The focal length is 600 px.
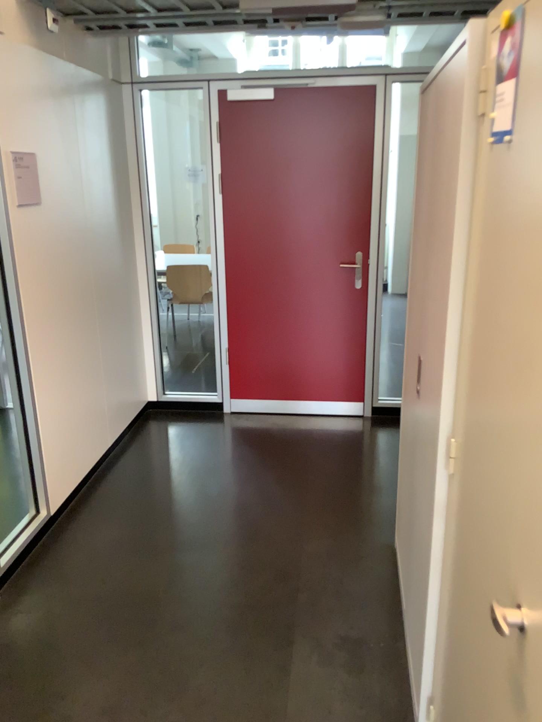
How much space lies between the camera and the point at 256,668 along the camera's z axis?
201 centimetres

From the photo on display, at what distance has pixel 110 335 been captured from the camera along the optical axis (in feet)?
11.5

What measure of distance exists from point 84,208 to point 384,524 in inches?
86.3

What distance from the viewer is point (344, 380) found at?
4090 mm

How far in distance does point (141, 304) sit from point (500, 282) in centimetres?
325

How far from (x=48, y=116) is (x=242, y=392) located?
7.09ft

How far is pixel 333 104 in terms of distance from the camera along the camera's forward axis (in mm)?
3586

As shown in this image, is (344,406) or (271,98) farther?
(344,406)

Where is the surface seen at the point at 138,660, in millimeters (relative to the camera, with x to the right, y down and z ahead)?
(-452, 1055, 2051)

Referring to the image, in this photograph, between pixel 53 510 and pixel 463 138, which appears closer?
pixel 463 138

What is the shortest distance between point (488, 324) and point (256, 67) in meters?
2.88

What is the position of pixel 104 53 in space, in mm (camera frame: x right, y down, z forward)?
(-907, -1643, 3275)

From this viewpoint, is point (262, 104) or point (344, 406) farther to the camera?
point (344, 406)

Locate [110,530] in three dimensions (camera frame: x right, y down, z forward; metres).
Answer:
(-0.75, 0.83, 2.81)

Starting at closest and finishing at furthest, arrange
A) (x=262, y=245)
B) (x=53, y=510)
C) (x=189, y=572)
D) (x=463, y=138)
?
(x=463, y=138) < (x=189, y=572) < (x=53, y=510) < (x=262, y=245)

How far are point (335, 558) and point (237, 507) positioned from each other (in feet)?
2.05

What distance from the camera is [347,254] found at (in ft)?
12.6

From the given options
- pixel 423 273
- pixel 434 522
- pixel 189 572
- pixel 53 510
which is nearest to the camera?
pixel 434 522

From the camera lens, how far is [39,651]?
6.87 feet

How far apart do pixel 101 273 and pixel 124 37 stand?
1260mm

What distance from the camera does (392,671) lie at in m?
1.99

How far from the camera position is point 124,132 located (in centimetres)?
356

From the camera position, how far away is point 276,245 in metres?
3.85
